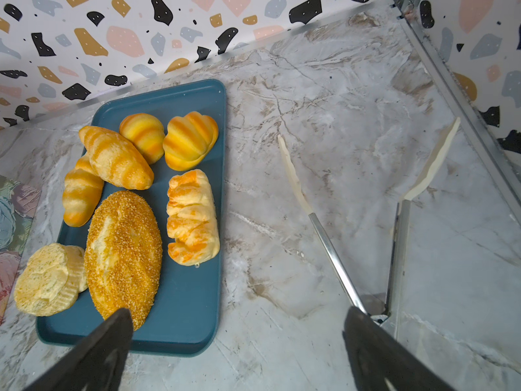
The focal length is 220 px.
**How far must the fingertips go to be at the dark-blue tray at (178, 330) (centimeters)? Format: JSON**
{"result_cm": 20.7}

